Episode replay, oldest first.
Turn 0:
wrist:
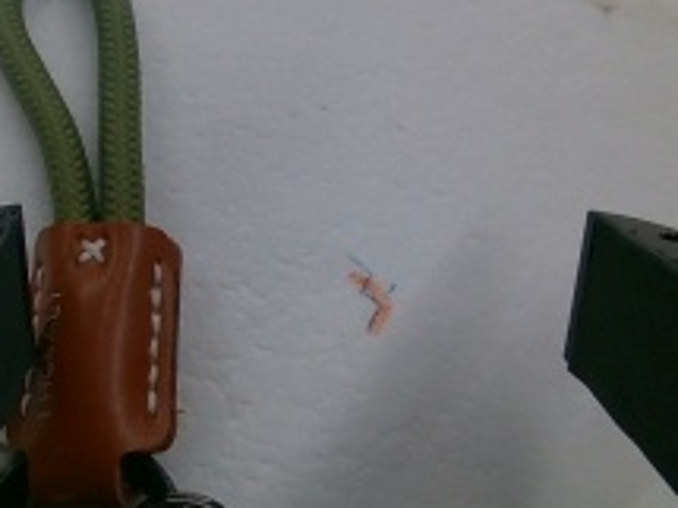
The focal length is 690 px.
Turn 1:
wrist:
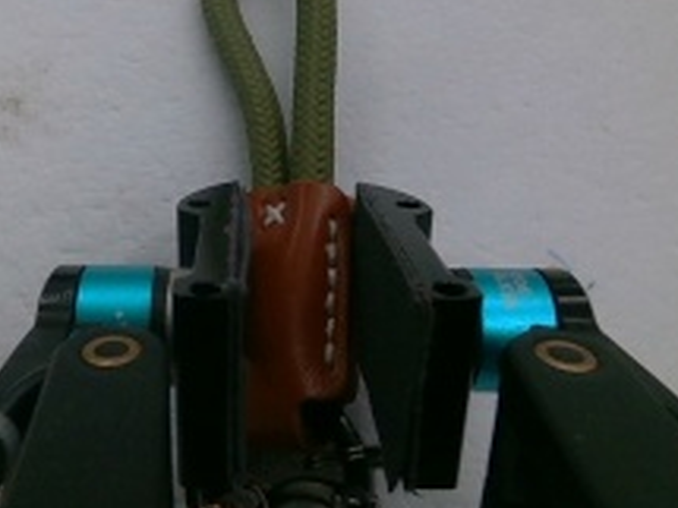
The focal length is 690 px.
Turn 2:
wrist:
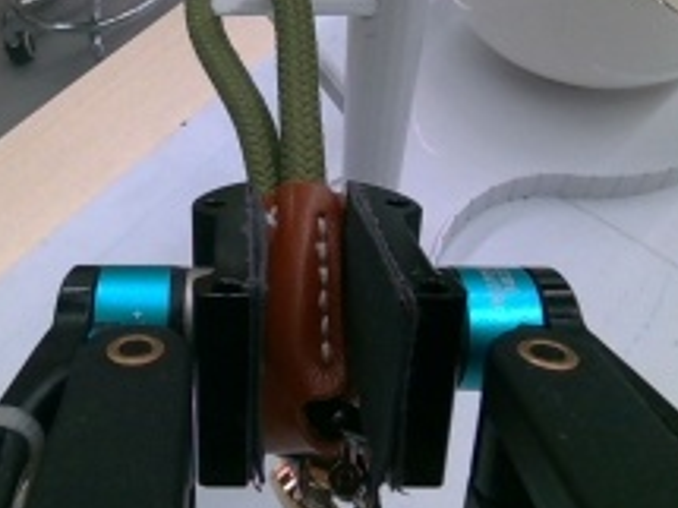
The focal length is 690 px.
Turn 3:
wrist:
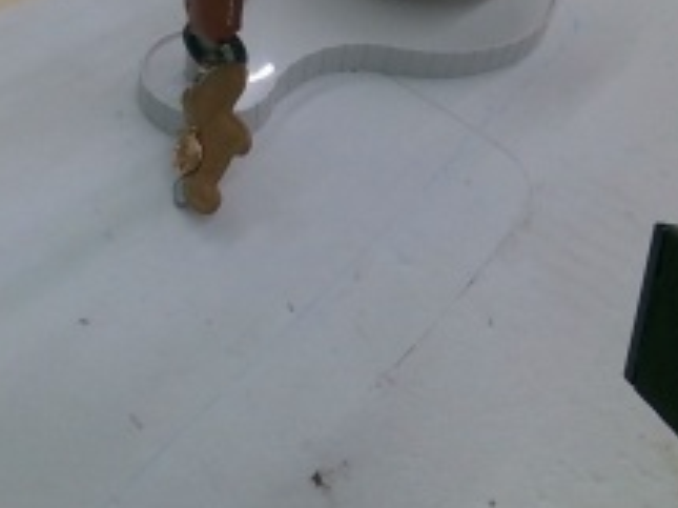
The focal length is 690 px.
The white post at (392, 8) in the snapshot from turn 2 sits 16.5 cm from the camera.
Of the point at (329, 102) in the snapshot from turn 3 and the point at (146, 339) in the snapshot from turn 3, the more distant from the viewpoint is the point at (329, 102) in the snapshot from turn 3.
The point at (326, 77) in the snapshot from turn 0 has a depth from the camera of 13.5 cm.
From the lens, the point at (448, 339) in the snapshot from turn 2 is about 8.1 cm away.
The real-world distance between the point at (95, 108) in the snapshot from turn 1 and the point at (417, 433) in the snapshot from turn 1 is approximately 8.5 cm.
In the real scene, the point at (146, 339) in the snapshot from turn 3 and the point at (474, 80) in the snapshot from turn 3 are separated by 20.1 cm, point to point.
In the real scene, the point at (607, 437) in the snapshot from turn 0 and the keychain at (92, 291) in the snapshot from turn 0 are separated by 8.7 cm, point to point.
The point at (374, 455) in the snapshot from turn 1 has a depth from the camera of 9.3 cm.
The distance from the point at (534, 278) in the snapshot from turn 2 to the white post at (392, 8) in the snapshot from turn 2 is 9.8 cm.
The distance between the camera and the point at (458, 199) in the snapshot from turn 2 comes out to 28.0 cm.
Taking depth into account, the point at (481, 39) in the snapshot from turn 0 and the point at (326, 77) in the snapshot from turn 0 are 3.6 cm apart.
